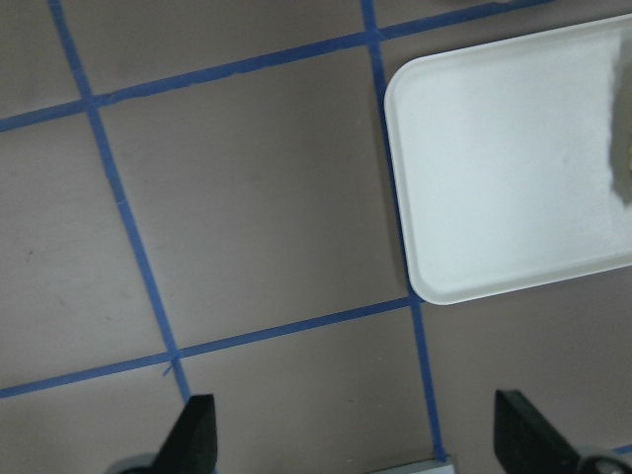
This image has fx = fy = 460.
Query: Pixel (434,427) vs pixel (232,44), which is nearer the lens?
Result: pixel (232,44)
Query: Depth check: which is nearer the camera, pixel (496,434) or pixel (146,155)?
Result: pixel (496,434)
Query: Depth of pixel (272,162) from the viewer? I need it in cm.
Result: 40.1
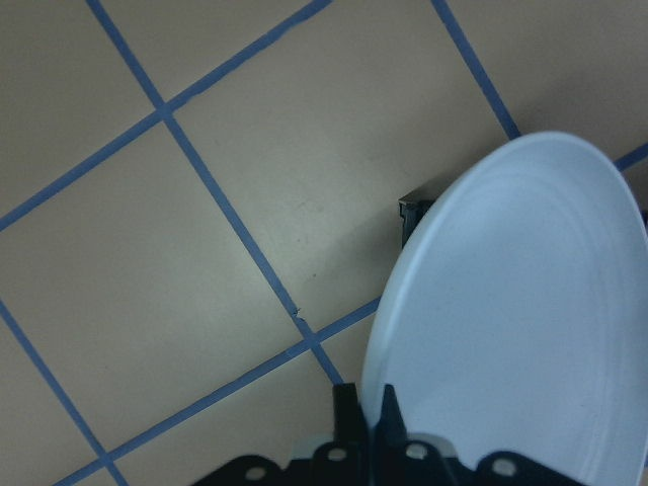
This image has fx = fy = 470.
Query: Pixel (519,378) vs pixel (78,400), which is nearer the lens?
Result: pixel (519,378)
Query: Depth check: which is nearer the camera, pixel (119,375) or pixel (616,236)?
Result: pixel (616,236)
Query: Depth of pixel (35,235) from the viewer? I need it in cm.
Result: 42.8
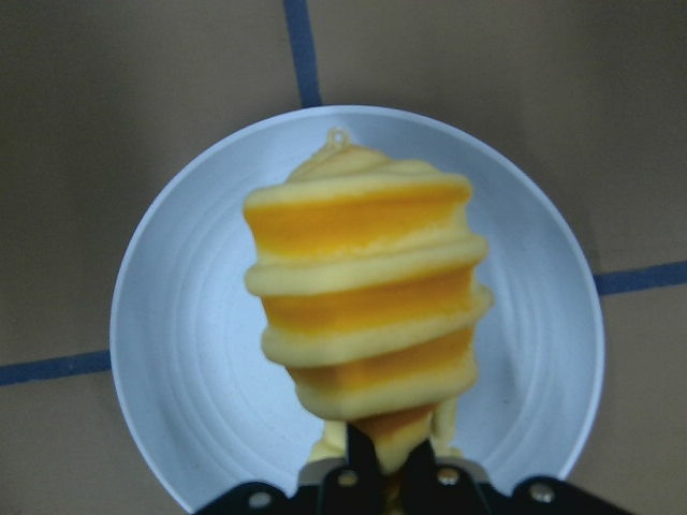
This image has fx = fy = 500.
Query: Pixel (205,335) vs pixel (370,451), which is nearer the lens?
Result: pixel (370,451)
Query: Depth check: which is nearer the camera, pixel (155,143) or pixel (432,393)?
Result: pixel (432,393)
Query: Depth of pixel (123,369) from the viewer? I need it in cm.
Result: 21.4
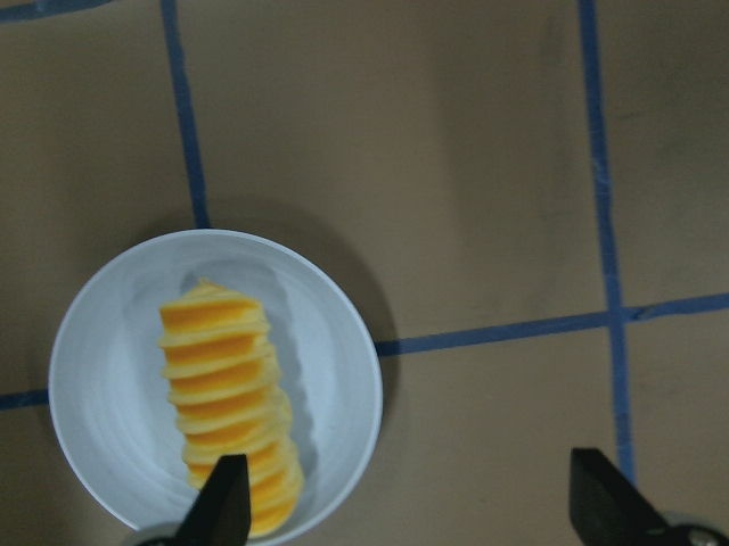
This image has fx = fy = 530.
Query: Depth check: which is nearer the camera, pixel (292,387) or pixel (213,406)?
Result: pixel (213,406)
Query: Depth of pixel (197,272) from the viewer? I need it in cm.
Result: 33.0
